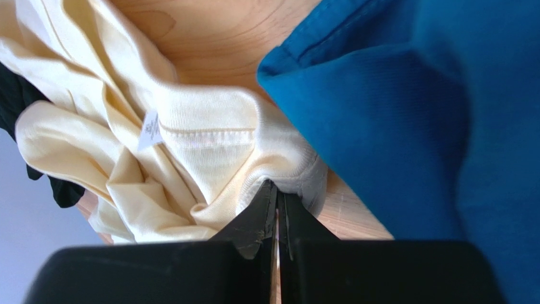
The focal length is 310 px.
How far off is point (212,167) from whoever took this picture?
It's roughly 15.1 cm from the lens.
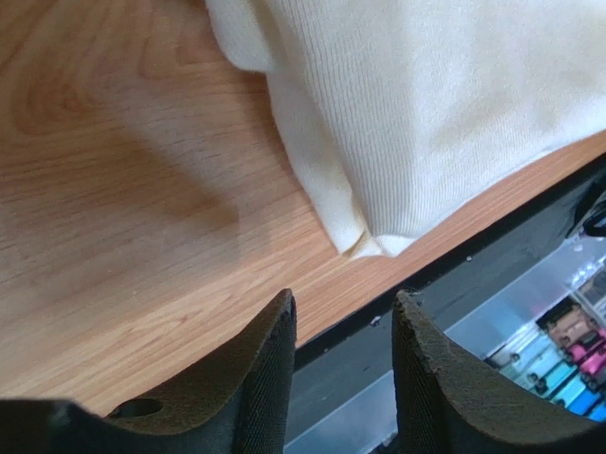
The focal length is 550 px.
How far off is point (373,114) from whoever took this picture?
It's roughly 9.9 cm from the lens.
